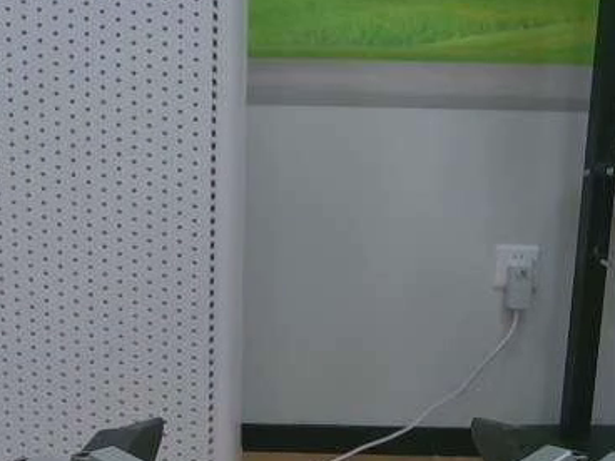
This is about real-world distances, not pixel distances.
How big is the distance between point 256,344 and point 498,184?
1.858ft

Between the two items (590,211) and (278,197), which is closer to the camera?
(590,211)

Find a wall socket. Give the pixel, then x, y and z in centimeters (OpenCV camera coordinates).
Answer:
(517, 254), at (40.8, 4.9, 129.3)

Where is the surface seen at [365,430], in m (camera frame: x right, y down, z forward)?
(0.117, 0.407, 1.315)

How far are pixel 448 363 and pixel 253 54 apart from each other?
0.713 meters

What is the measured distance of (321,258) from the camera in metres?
1.289

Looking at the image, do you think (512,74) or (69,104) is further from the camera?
(512,74)

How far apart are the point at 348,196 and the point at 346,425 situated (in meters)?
0.463

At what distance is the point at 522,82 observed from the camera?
4.178 ft

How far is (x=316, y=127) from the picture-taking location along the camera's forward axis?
1267 mm

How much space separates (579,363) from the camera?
1177 mm

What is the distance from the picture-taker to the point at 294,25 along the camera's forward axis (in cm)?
125.0

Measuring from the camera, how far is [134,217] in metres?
0.740

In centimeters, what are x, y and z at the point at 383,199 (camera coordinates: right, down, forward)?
(14.6, -5.8, 128.3)

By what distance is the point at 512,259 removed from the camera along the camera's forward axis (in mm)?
1292

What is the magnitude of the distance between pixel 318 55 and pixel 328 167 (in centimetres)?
20.8

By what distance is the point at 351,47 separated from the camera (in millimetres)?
1257

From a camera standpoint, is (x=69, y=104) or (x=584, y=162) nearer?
(x=69, y=104)
